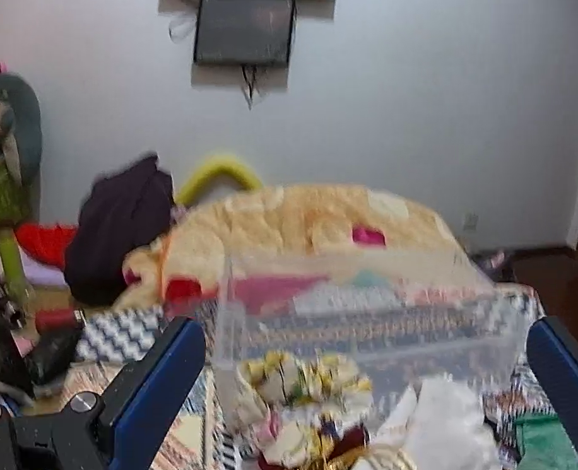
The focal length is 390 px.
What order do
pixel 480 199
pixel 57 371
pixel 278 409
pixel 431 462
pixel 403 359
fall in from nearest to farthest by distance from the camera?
pixel 431 462 → pixel 278 409 → pixel 403 359 → pixel 57 371 → pixel 480 199

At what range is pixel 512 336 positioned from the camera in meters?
0.269

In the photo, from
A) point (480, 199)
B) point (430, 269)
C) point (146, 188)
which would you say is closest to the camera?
point (430, 269)

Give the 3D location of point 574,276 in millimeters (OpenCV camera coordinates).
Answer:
(1715, 289, 1893)

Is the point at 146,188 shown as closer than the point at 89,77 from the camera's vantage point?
Yes

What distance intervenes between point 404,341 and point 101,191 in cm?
93.1

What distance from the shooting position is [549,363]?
8.3 centimetres

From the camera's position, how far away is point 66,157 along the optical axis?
1565 millimetres

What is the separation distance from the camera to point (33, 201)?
1.587 m

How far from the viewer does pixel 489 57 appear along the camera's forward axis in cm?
160.5

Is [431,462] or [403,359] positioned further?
[403,359]

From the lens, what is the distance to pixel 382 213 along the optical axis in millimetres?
971

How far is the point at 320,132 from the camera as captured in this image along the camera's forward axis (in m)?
1.677

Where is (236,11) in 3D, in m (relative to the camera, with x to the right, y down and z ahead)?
(-0.247, -0.882, 1.373)

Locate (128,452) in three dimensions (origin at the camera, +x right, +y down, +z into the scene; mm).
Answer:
(-38, 47, 71)

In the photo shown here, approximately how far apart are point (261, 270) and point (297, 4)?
145.3 centimetres

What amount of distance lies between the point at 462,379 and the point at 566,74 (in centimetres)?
225.0

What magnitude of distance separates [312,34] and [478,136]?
98.5 centimetres

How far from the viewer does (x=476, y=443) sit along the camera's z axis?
0.182m

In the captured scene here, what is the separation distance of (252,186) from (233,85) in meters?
0.447

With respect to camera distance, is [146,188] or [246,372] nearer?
[246,372]

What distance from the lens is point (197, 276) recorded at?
2.506 feet

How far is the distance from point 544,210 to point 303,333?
7.302ft
